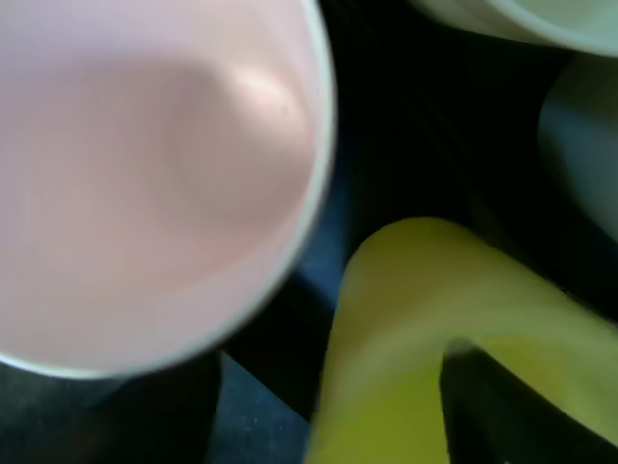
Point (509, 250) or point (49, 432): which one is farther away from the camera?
point (49, 432)
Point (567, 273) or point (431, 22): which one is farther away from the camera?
point (567, 273)
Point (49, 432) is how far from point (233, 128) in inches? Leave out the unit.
6.6
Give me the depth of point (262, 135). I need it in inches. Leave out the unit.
5.6
